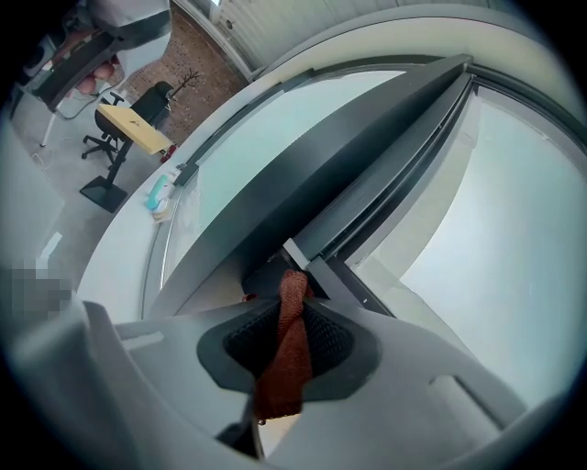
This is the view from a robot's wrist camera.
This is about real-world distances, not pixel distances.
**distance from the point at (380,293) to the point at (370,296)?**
62 millimetres.

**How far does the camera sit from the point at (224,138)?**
1263 millimetres.

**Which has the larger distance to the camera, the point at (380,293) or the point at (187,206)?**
The point at (187,206).

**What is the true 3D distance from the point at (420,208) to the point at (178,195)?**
1693 millimetres.

